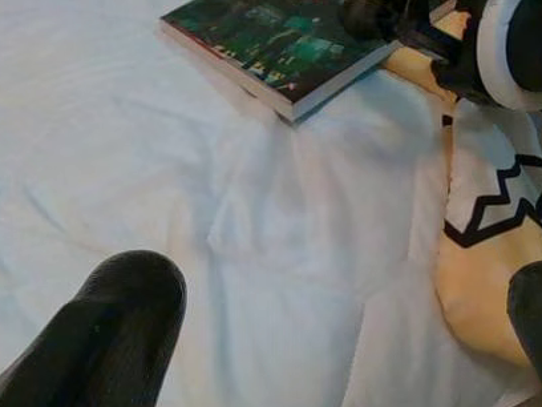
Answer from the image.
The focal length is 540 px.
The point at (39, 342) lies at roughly 2.8in from the camera.
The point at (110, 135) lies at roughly 13.1in from the camera.
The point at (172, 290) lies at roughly 3.7in from the camera.
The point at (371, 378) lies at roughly 10.3in from the camera.
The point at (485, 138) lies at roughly 12.1in from the camera.
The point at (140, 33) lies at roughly 15.8in from the camera.
